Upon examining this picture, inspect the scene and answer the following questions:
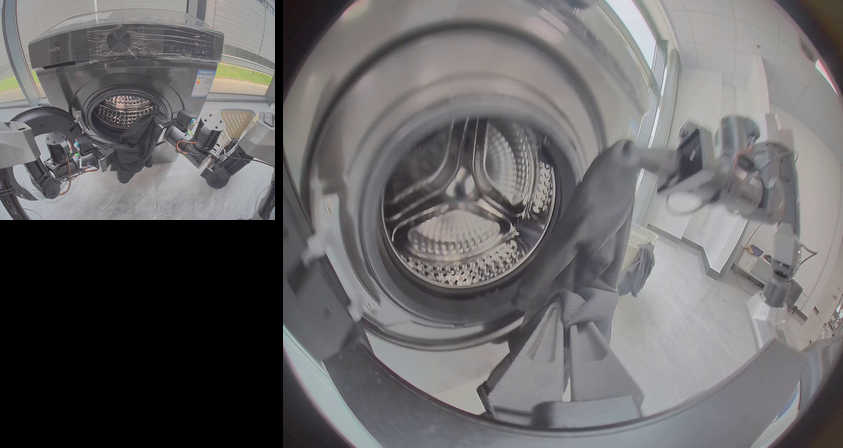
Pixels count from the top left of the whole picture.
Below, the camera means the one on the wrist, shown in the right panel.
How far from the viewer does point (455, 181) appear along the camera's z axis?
0.322 m

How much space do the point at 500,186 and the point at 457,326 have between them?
0.364m

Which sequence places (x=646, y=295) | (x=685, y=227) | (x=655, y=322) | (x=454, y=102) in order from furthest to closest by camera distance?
(x=685, y=227)
(x=646, y=295)
(x=655, y=322)
(x=454, y=102)

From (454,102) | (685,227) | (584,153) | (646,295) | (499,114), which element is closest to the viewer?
(454,102)

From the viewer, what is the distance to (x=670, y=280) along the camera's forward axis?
109.5 centimetres

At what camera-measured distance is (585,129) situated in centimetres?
20.6

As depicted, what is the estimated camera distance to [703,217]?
1756 mm

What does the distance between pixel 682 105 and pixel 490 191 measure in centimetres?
248.0

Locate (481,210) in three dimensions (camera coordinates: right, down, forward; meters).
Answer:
(-0.237, -0.038, 0.409)

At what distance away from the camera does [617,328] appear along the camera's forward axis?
0.606 meters

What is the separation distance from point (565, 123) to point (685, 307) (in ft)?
4.195

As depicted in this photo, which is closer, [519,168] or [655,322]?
[519,168]

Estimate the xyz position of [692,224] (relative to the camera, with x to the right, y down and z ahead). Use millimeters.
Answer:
(1945, 18, 1881)

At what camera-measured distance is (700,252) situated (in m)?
1.988

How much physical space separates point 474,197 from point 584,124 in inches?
13.17

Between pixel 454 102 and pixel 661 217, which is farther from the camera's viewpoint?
pixel 661 217

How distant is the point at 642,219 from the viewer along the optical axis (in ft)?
6.461

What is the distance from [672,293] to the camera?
92.9 cm

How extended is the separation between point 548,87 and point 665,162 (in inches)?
6.19

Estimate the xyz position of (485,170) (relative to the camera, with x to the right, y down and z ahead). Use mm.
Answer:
(-207, -140, 366)

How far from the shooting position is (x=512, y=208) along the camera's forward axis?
47.9 cm

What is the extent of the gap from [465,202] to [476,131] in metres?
0.182
